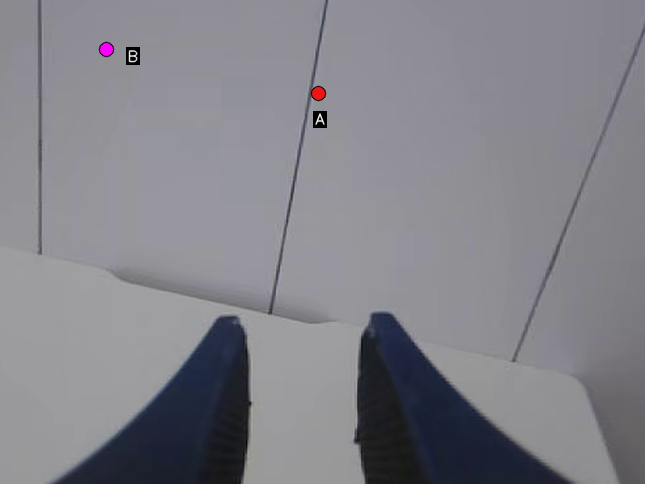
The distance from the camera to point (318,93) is 33.2 in.
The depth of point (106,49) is 33.9 in.
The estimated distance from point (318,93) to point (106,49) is 11.7 in.
